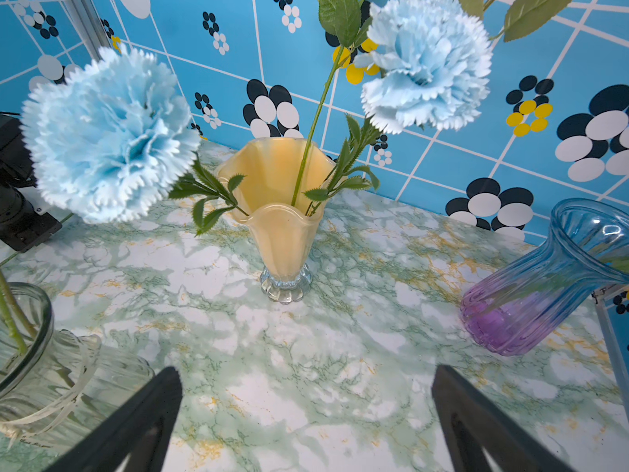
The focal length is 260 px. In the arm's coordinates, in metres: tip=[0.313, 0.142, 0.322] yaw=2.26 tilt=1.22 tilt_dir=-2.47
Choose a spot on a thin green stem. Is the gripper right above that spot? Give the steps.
Thin green stem: pixel (299, 179)
Going straight down, the gripper lands at: (286, 460)
Offset right in the picture: about 0.002 m
Offset up in the picture: about 0.269 m
Picture right, in the arm's axes = (cos(yaw), sin(yaw)) = (cos(2.26), sin(2.26)) = (-0.636, 0.772)
Picture up, in the arm's axes = (-sin(yaw), cos(yaw)) = (-0.772, -0.636)
Move = offset right * picture right + offset up * picture up = 0.002 * (-0.636, 0.772) + 0.269 * (-0.772, -0.636) = (-0.209, -0.170) m
Target = tip + move = (0.313, 0.142) + (-0.209, -0.170) = (0.104, -0.028) m
Distance to move = sqrt((-0.209)^2 + (-0.170)^2) = 0.269 m
Lined up (within 0.02 m)? 0.269 >= 0.02, so no
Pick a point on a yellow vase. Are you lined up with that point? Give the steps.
Yellow vase: pixel (268, 159)
Going straight down, the gripper lands at: (286, 460)
Offset right in the picture: about -0.041 m
Offset up in the picture: about 0.275 m
Picture right, in the arm's axes = (cos(yaw), sin(yaw)) = (cos(2.26), sin(2.26)) = (-0.636, 0.772)
Picture up, in the arm's axes = (-sin(yaw), cos(yaw)) = (-0.772, -0.636)
Move = offset right * picture right + offset up * picture up = -0.041 * (-0.636, 0.772) + 0.275 * (-0.772, -0.636) = (-0.186, -0.207) m
Target = tip + move = (0.313, 0.142) + (-0.186, -0.207) = (0.127, -0.065) m
Distance to move = sqrt((-0.186)^2 + (-0.207)^2) = 0.278 m
Lined up (within 0.02 m)? 0.278 >= 0.02, so no
